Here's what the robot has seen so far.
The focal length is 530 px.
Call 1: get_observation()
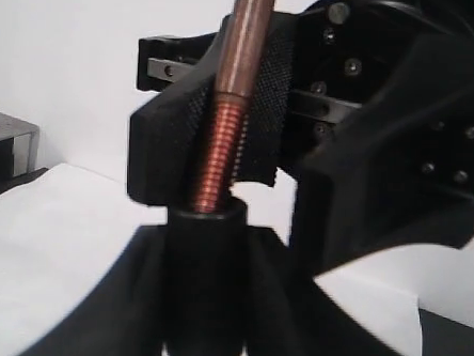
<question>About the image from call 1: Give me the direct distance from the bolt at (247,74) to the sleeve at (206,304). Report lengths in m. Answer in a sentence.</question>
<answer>Measured point to point, the bolt at (247,74) and the sleeve at (206,304) are 0.047 m apart.</answer>
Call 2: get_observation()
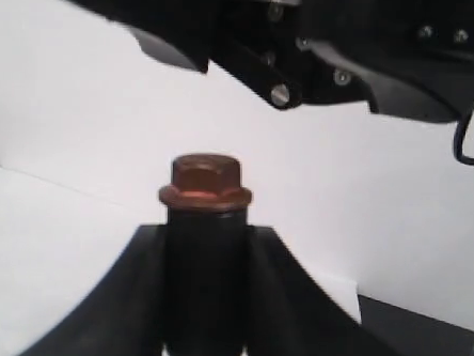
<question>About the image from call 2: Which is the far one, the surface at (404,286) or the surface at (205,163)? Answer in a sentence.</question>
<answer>In terms of distance to the camera, between the surface at (404,286) and the surface at (205,163) the larger belongs to the surface at (404,286).</answer>
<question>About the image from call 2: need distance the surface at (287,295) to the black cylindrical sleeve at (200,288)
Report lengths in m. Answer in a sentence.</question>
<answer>As the crow flies, the surface at (287,295) to the black cylindrical sleeve at (200,288) is 0.023 m.</answer>
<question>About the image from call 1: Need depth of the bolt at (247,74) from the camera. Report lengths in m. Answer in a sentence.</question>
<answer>The range from the camera to the bolt at (247,74) is 0.108 m.</answer>
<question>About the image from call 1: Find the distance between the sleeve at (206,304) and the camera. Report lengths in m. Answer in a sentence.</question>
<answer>The sleeve at (206,304) is at a depth of 0.107 m.</answer>
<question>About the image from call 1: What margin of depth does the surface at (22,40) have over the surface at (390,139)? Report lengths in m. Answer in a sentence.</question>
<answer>The depth of the surface at (22,40) minus the depth of the surface at (390,139) comes out to 0.635 m.</answer>
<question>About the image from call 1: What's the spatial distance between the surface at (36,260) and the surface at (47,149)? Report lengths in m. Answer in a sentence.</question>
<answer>The surface at (47,149) lies at a distance from the surface at (36,260) of about 0.271 m.</answer>
